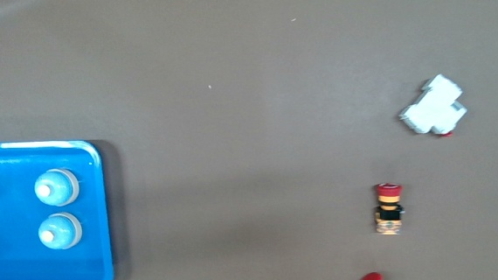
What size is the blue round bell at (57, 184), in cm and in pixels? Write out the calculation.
True size: about 6.2 cm
Edge pixels: (57, 169), (57, 206)
Size in the image = 206 - 169 = 37 px
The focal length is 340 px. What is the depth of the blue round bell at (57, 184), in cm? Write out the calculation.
Distance = focal length * true size / size in the image = 340 * 6.2 / 37 = 57.0 cm
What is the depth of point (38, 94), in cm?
57.2
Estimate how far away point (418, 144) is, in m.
0.530
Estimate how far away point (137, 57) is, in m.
0.548
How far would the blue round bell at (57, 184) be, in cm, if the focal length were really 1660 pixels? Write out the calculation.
Distance = focal length * true size / size in the image = 1660 * 6.2 / 37 = 278.2 cm
